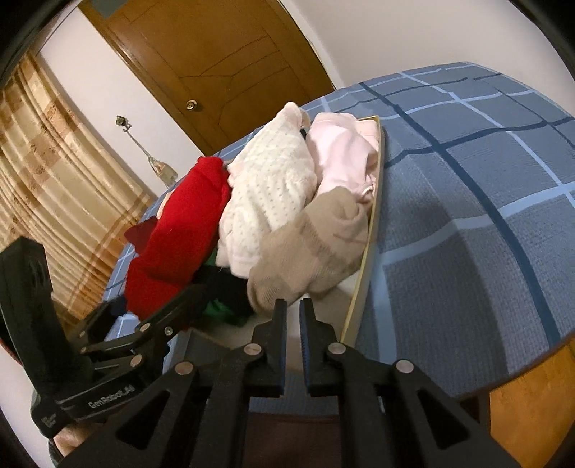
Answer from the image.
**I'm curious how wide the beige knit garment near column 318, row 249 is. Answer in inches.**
Somewhere near 1.8 in.

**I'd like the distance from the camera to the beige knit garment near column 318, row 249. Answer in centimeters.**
The depth is 11.5 cm.

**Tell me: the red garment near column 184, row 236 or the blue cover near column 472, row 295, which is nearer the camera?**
The blue cover is the nearer one.

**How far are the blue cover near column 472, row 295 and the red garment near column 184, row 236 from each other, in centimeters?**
Around 19.4 cm, point to point.

